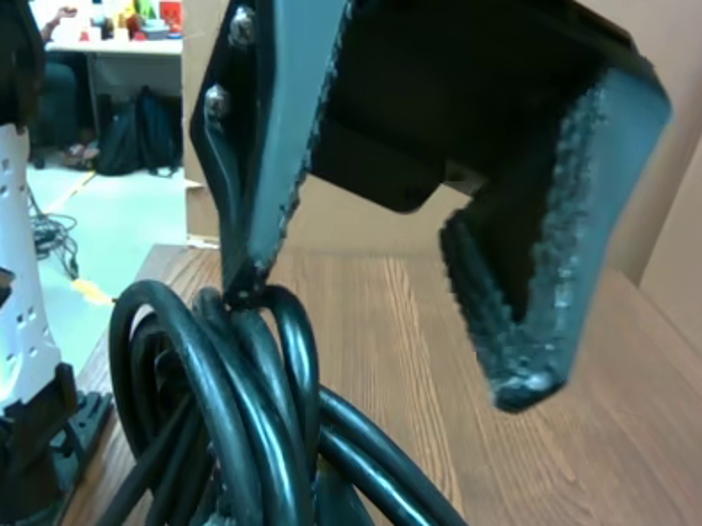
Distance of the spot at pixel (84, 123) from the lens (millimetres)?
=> approx. 3567 mm
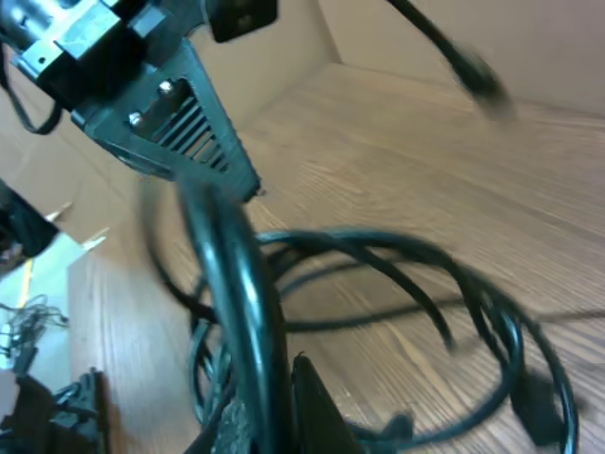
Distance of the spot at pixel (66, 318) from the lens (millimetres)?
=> approx. 2522 mm
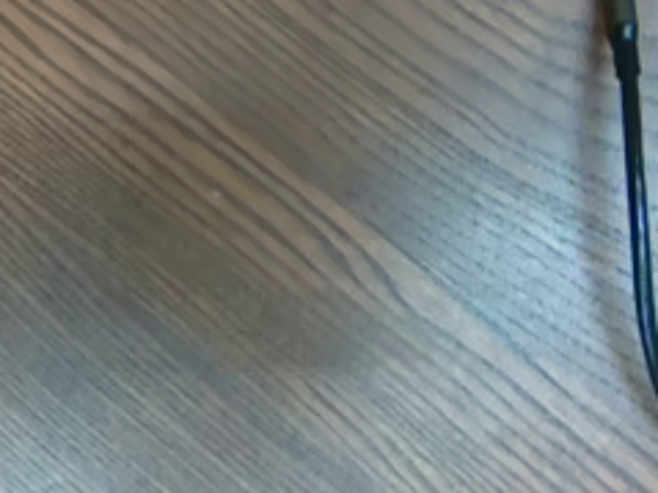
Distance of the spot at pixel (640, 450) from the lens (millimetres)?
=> approx. 321 mm
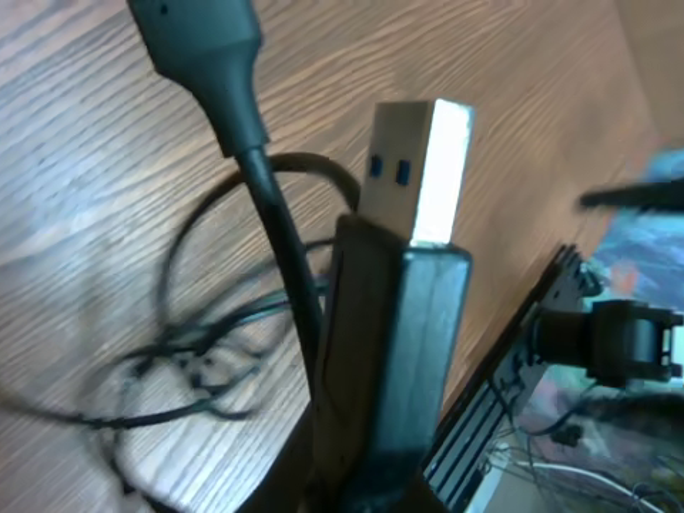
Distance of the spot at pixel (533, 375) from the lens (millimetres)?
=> approx. 532 mm
